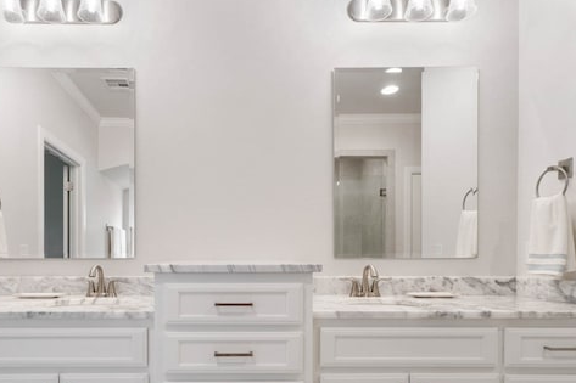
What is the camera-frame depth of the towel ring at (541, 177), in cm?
177.8
